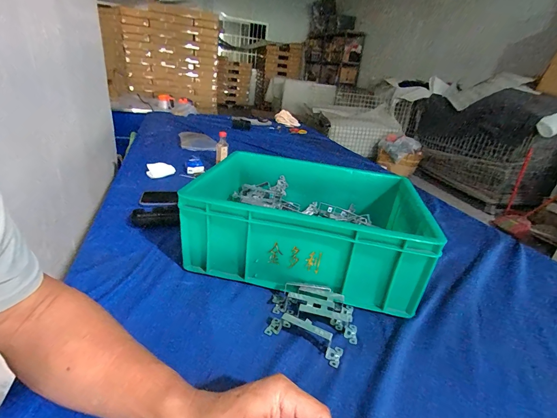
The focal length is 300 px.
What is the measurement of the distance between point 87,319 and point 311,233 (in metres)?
0.294

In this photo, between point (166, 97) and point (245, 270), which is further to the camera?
point (166, 97)

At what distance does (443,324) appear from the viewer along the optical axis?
469mm

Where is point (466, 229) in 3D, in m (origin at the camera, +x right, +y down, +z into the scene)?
(0.489, 0.053, 0.771)

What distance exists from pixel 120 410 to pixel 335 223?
0.320 metres

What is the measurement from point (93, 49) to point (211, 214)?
128.1 cm

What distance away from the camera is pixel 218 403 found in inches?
10.00

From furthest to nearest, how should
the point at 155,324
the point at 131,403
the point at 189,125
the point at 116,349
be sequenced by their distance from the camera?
1. the point at 189,125
2. the point at 155,324
3. the point at 116,349
4. the point at 131,403

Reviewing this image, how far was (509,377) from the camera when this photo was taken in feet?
1.284

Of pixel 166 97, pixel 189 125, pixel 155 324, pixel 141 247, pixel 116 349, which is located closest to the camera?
pixel 116 349

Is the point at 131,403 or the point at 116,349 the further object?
the point at 116,349

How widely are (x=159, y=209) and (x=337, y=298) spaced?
1.460 ft

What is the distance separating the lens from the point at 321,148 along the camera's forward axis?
5.251 ft

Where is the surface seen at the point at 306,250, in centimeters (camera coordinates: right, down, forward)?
(4.3, 6.4, 46.0)

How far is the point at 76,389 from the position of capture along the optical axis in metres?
0.284

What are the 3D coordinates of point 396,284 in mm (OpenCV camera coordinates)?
(182, 117, 459)

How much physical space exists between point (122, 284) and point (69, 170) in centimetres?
80.2

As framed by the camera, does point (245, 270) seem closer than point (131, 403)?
No

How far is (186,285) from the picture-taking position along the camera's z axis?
49.8 cm

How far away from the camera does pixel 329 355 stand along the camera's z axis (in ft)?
1.287

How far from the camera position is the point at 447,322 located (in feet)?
1.557

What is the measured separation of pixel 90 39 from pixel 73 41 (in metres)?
0.153

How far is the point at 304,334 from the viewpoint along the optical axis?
41.8 cm
